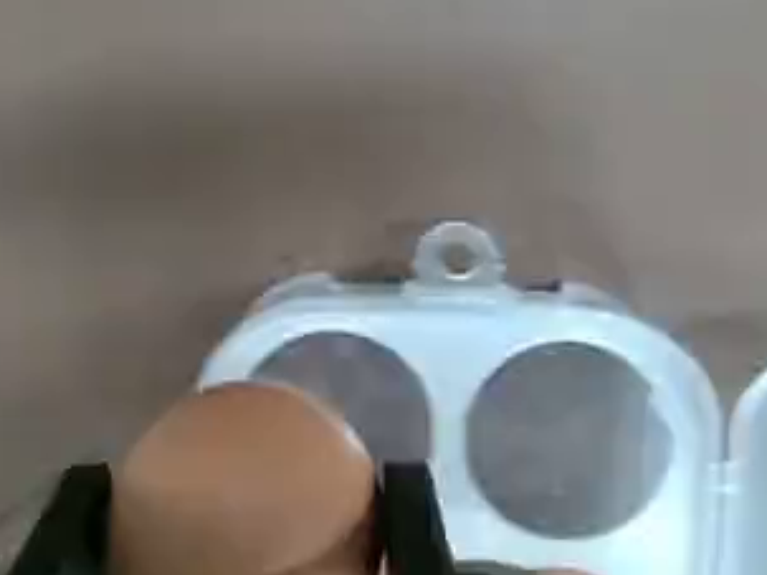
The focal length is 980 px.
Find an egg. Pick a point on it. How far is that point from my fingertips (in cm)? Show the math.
Where the fingertips would meet: at (253, 502), depth ≈ 15.6 cm
Egg: at (244, 533), depth ≈ 13.1 cm
Ahead = object depth − fingertip depth = 13.1 − 15.6 = -2.5 cm
Right of the fingertips ≈ 0.0 cm
Down from the fingertips ≈ -0.5 cm
Distance = √(ahead² + right² + down²) = √((-2.5)² + 0.0² + (-0.5)²) = 2.5 cm
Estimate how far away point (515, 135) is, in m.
0.213
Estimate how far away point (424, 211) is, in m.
0.216
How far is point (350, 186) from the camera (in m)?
0.217
